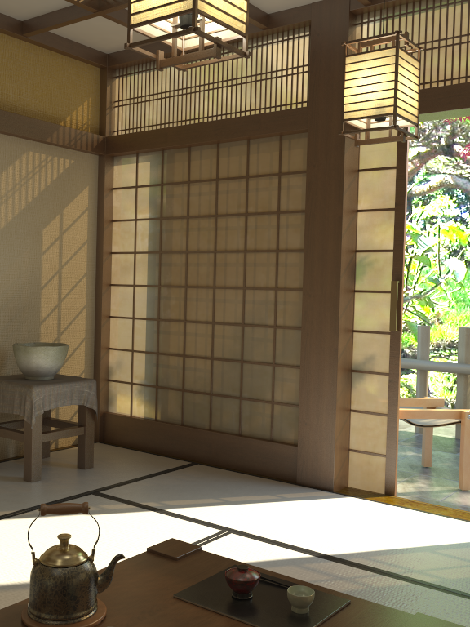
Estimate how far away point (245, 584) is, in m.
1.992
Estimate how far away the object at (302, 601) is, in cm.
195.4
